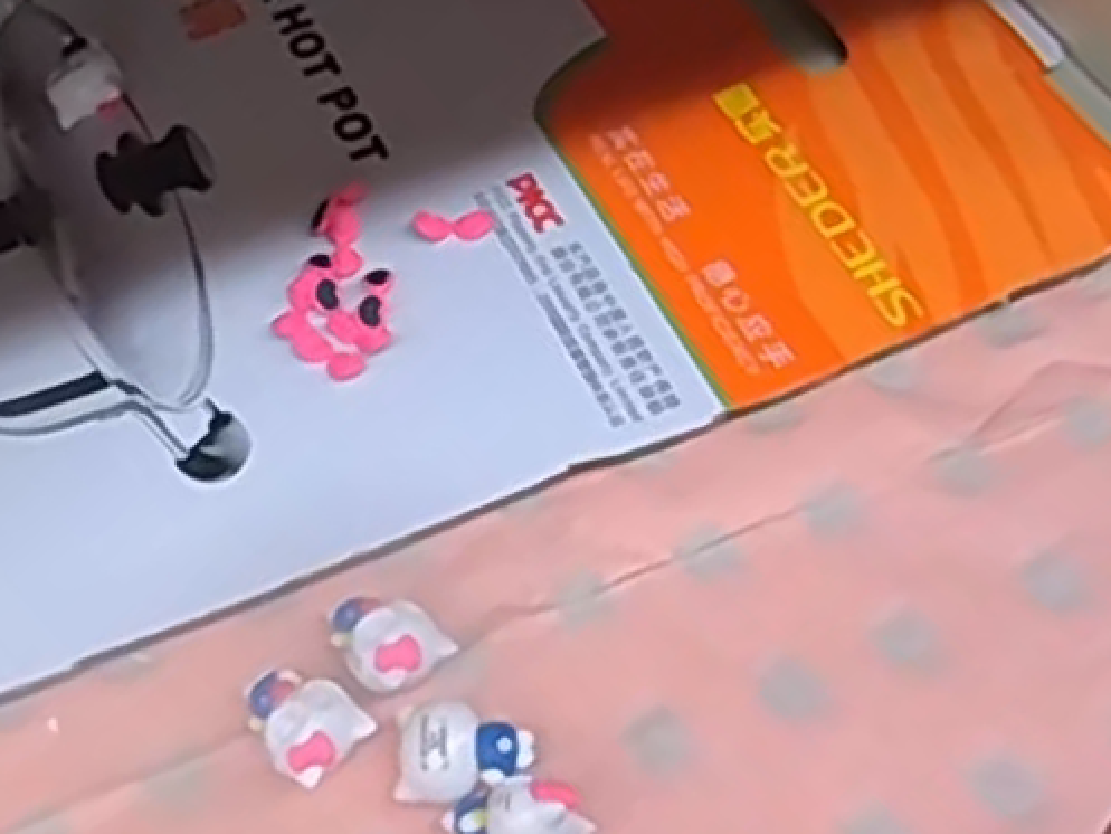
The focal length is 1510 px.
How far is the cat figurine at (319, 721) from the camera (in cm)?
39.0
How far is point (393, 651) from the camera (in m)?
0.399
